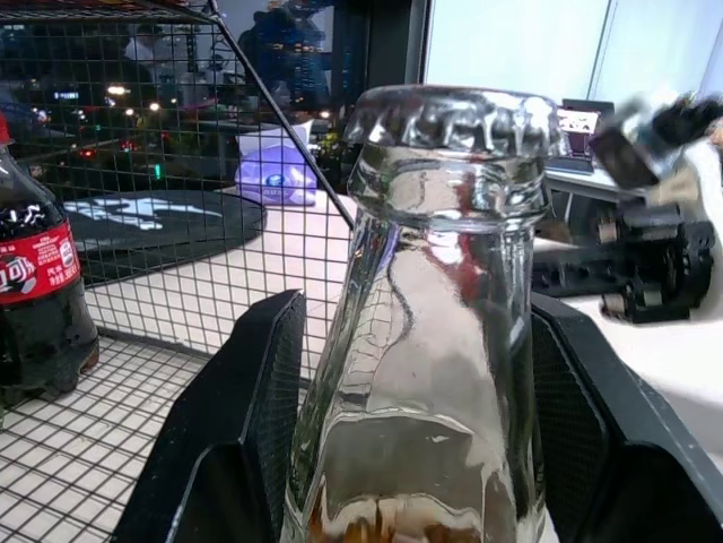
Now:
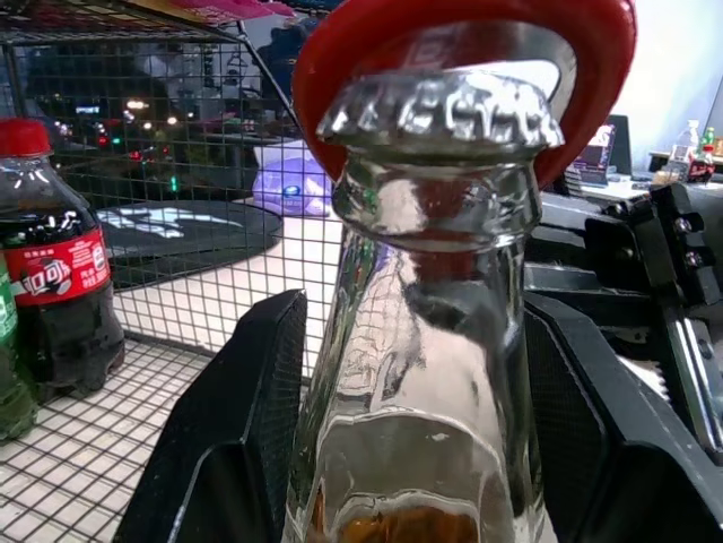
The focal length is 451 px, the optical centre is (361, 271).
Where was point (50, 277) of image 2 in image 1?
[13, 275]
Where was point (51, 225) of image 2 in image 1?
[13, 220]
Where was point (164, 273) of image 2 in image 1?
[139, 267]
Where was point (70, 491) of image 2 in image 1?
[38, 502]
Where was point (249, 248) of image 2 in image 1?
[228, 240]
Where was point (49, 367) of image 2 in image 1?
[15, 369]
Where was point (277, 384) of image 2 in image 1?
on the gripper
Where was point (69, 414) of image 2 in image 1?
[39, 418]
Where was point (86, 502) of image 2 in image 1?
[55, 513]
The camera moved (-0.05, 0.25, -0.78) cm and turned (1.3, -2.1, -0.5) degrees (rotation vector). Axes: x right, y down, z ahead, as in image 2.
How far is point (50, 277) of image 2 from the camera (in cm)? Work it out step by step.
Match in image 1: (13, 275)
Lens distortion: small
Without the rotation = (13, 275) rotated by (-1.3, 2.1, 0.5) degrees = (38, 282)
Disparity in x = 38 - 50 = -12 px
Pixels from centre = 38 - 361 = -323 px
Depth = (focal length · move right - pixels from centre · move ahead) / disparity = (451 · (-0.05) - (-323) · (-0.78)) / (-12) = (-22.55 - 251.94) / (-12) = -274.49 / (-12) = 22.9 cm
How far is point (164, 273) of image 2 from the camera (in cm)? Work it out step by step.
Match in image 1: (139, 267)
Lens distortion: small
Without the rotation = (139, 267) rotated by (-1.3, 2.1, 0.5) degrees = (159, 275)
Disparity in x = 159 - 164 = -5 px, too small to triangulate
Depth by eye ≈ 43.2 cm
